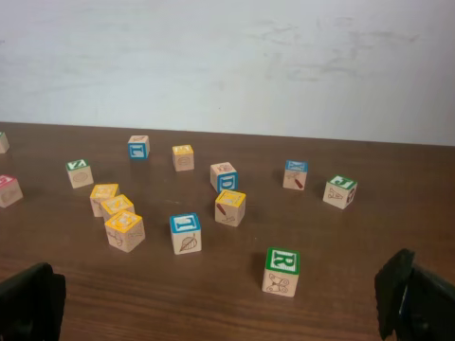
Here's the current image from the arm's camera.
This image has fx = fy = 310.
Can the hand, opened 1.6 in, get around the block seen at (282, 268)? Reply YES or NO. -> YES
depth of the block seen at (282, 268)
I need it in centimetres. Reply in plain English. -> The range from the camera to the block seen at (282, 268) is 27.9 cm.
